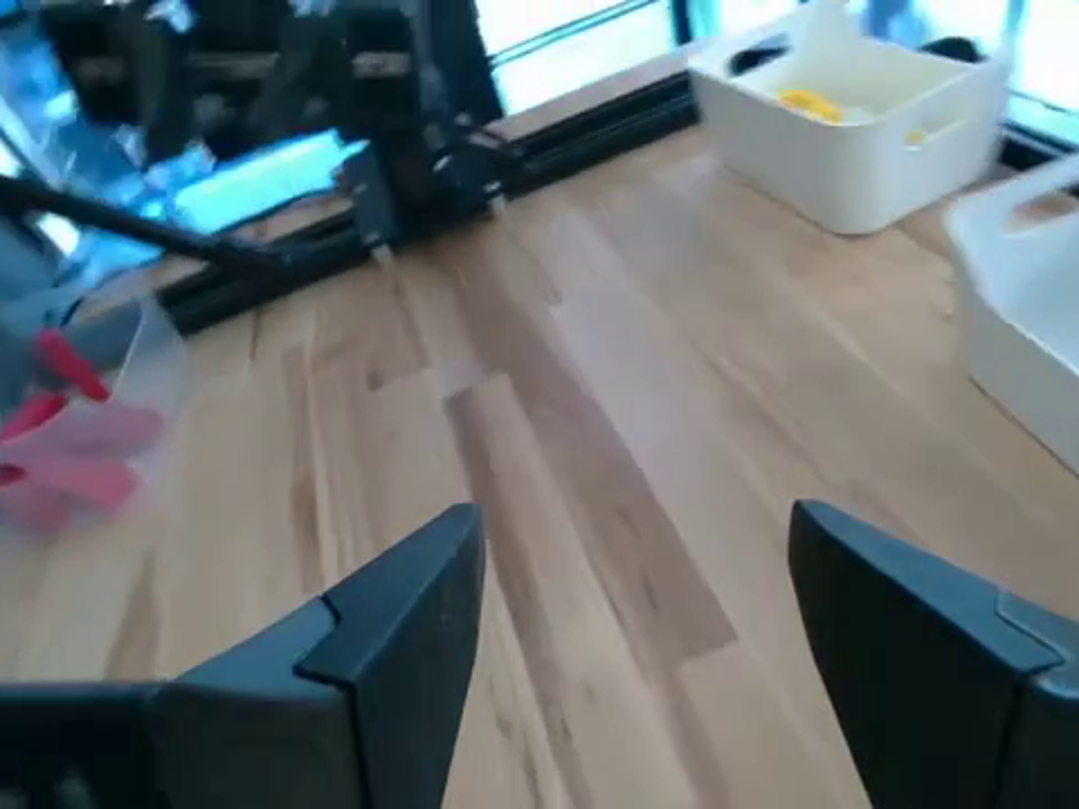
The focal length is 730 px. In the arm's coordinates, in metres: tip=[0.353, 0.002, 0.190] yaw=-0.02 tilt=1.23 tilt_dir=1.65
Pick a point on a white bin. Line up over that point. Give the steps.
White bin: pixel (859, 169)
Going straight down, the gripper lands: below the image
Offset right in the image ≈ 0.129 m
Offset up in the image ≈ 0.356 m
Image right, in the arm's axes = (cos(yaw), sin(yaw)) = (cos(-0.02), sin(-0.02)) = (1.000, -0.020)
Image up, in the arm's axes = (-sin(yaw), cos(yaw)) = (0.020, 1.000)
Move = offset right * image right + offset up * image up = 0.129 * (1.000, -0.020) + 0.356 * (0.020, 1.000) = (0.136, 0.353) m
Goal = tip + move = (0.353, 0.002) + (0.136, 0.353) = (0.489, 0.355) m
Length of the move = sqrt(0.136^2 + 0.353^2) = 0.378 m
Lined up before moving (within 0.02 m)? 0.378 >= 0.02, so no
